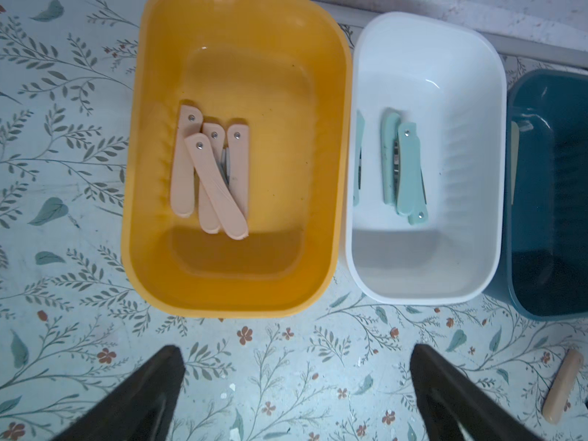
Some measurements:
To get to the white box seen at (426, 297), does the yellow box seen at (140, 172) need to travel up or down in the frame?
Down.
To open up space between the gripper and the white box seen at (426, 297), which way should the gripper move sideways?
Left.
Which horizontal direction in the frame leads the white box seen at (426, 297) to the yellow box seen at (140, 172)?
Left.
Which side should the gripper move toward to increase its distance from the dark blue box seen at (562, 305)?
Left.
